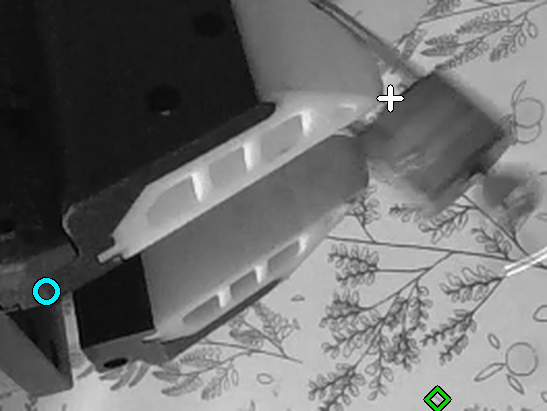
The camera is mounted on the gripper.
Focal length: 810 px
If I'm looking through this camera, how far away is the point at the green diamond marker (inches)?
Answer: 8.8 in
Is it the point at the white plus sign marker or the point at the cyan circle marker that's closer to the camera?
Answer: The point at the cyan circle marker
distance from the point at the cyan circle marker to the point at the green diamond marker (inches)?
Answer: 4.8 in
